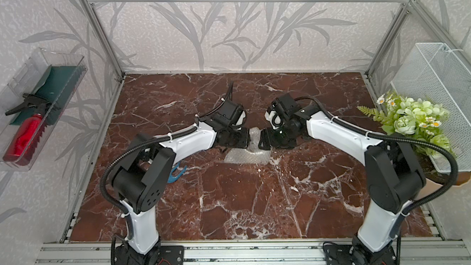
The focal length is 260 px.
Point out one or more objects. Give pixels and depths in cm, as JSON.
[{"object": "green card in tray", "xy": [64, 83], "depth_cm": 69.6}, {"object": "aluminium base rail", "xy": [84, 260], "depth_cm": 76.5}, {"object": "green white artificial flowers", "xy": [420, 119], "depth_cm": 67.5}]
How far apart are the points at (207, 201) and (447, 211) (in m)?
0.769
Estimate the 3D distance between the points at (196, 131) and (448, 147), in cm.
63.7
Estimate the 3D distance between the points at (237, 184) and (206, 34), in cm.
61.8
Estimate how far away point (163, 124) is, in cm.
105.4
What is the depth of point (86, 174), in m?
0.966
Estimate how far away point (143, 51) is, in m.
1.177
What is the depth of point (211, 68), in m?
1.261
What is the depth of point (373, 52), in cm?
118.7
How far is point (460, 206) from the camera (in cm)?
79.4
